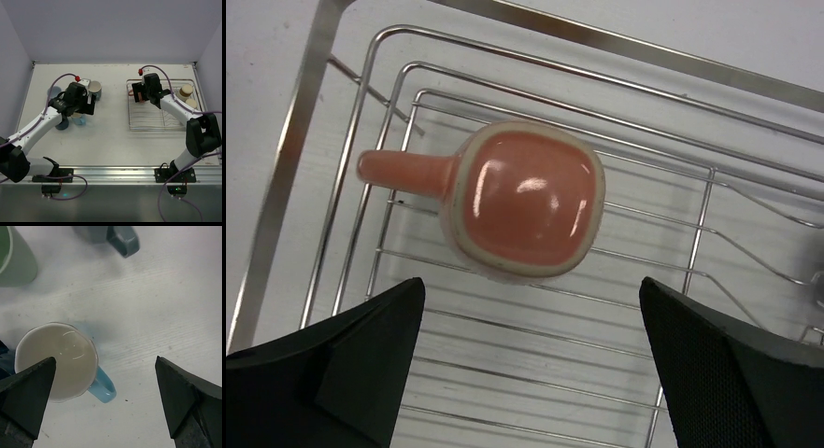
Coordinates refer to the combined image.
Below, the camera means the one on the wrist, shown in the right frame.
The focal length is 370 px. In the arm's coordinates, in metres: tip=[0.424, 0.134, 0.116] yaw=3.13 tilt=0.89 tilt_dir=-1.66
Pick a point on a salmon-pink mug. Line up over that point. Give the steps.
Salmon-pink mug: at (526, 200)
Where the gripper would land: (528, 274)
Offset right in the image ≈ -0.003 m
Offset up in the image ≈ 0.027 m
Image right, in the arm's axes = (cos(yaw), sin(yaw)) = (cos(3.13), sin(3.13)) = (-1.000, 0.012)
Image up, in the arm's axes = (-sin(yaw), cos(yaw)) = (-0.012, -1.000)
Move = offset right × image right + offset up × image up = -0.003 × (-1.000, 0.012) + 0.027 × (-0.012, -1.000) = (0.003, -0.027) m
New position = tip + move = (0.424, 0.134) + (0.003, -0.027) = (0.427, 0.107) m
Length of the move = √(0.003² + (-0.027)²) = 0.027 m
Lined up before moving (within 0.02 m)? 0.027 ≥ 0.02, so no
